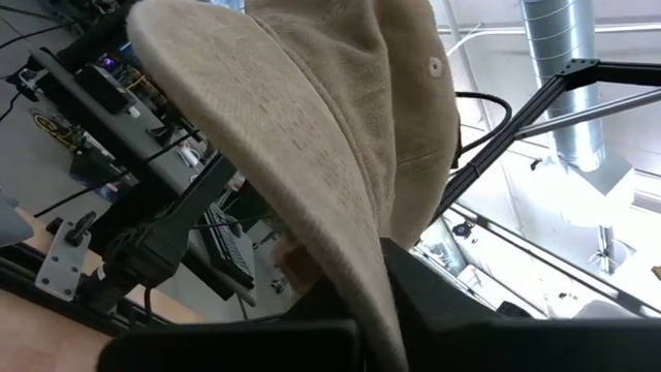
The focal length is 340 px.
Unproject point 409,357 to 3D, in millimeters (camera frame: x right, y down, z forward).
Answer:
(15, 33, 66)

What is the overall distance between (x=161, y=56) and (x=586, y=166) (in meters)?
2.70

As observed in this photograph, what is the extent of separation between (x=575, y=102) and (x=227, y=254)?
2.03 meters

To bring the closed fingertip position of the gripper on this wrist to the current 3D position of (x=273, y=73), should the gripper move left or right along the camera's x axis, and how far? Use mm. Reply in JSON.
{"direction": "left", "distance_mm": 28}

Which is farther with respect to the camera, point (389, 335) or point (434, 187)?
point (434, 187)

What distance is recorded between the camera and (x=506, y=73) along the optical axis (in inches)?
105.00

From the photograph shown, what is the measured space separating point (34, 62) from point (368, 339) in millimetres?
995

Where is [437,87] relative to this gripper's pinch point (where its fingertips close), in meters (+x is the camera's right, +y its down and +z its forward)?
(0.042, -0.070, 0.056)

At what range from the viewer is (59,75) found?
0.74 m

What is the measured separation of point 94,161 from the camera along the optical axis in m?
2.38

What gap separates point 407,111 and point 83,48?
89.0 centimetres

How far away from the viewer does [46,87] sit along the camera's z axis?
0.75 meters

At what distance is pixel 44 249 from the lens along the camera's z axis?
48.6 cm

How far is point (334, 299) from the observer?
66 mm

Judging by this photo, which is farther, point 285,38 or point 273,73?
point 285,38

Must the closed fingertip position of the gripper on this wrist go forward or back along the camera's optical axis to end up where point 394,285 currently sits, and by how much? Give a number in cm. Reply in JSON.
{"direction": "back", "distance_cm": 3.5}

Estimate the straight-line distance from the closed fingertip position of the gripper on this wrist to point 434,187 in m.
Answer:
0.07

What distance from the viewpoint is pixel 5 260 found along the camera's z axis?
417mm

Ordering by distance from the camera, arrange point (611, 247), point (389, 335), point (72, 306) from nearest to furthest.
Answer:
1. point (389, 335)
2. point (72, 306)
3. point (611, 247)

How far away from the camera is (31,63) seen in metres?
0.74

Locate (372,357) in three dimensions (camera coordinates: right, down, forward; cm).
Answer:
(0.8, 3.3, 6.6)

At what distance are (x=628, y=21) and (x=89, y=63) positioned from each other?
8.029ft

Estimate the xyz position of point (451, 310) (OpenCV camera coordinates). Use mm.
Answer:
(21, 22, 60)

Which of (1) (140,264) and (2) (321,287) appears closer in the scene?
(2) (321,287)

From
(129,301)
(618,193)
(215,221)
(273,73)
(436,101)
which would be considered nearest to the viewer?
(273,73)

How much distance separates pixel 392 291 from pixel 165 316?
0.66m

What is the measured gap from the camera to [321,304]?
64mm
